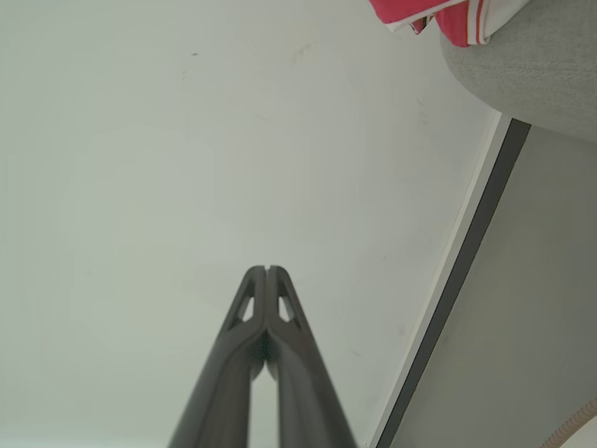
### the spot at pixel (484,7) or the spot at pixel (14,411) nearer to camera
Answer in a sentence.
The spot at pixel (484,7) is the nearer one.

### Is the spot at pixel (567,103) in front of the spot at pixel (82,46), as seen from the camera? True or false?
true

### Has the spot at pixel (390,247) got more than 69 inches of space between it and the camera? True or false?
false

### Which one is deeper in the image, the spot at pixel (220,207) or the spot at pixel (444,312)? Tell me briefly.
The spot at pixel (444,312).

